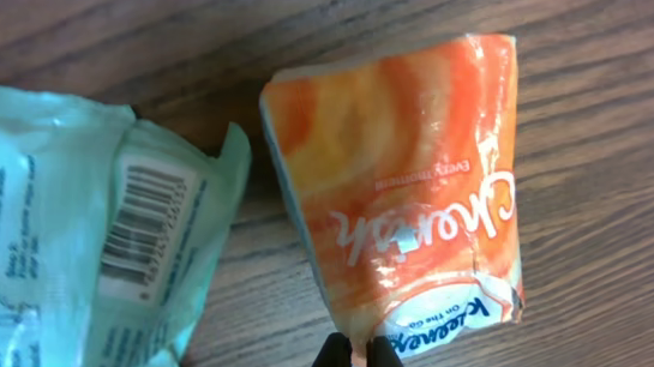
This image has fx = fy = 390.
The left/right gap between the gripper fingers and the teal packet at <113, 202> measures 52 millimetres to the left.
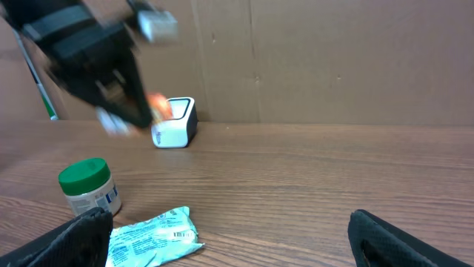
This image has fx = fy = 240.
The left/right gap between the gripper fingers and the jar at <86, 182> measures 212 millimetres to the left.
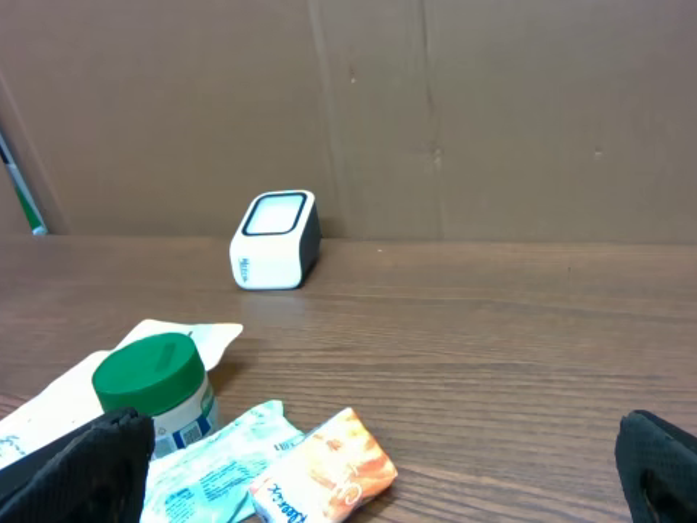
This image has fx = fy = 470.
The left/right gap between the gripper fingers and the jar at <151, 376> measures 155 millimetres to the left.
